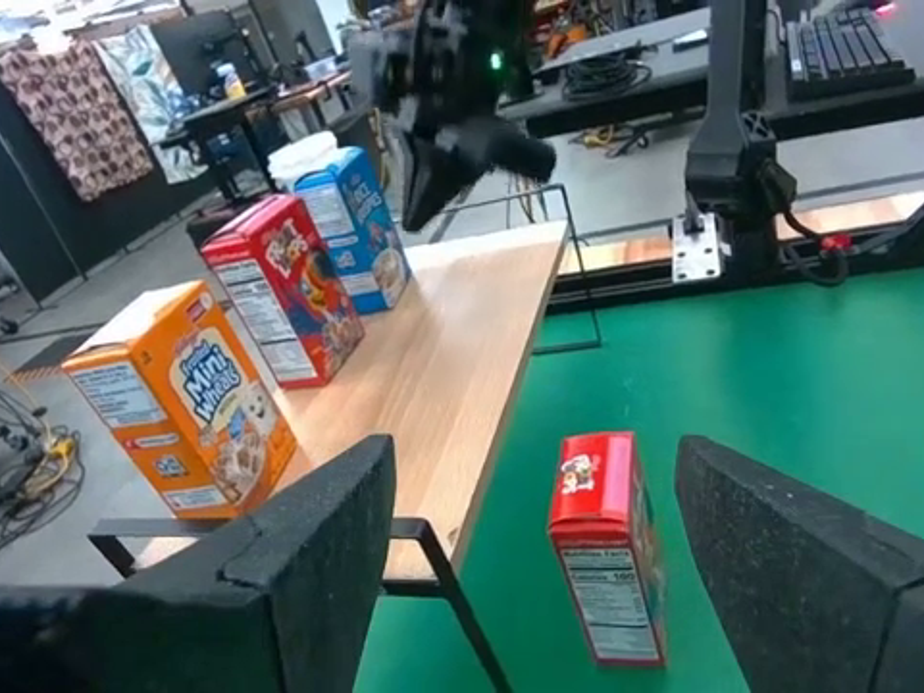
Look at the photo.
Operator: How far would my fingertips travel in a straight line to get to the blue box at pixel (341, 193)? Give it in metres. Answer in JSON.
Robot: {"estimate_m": 0.421}
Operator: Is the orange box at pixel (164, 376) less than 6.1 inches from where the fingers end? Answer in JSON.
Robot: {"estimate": false}
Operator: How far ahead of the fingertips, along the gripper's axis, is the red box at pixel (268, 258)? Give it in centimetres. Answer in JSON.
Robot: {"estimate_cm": 31.2}
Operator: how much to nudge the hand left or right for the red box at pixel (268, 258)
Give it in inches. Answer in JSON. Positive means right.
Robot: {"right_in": -6.0}
